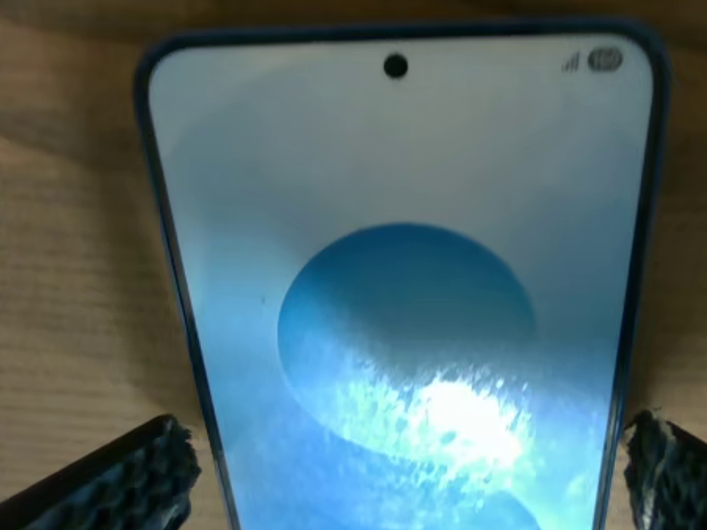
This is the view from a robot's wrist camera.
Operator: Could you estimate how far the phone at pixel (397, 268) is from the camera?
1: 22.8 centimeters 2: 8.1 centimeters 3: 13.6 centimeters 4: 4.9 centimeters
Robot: 2: 8.1 centimeters
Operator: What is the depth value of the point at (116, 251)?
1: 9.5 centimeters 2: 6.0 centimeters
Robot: 1: 9.5 centimeters
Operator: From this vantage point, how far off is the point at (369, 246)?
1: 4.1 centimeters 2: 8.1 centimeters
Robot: 2: 8.1 centimeters
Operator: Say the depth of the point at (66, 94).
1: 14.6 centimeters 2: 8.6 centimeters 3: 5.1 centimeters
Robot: 2: 8.6 centimeters
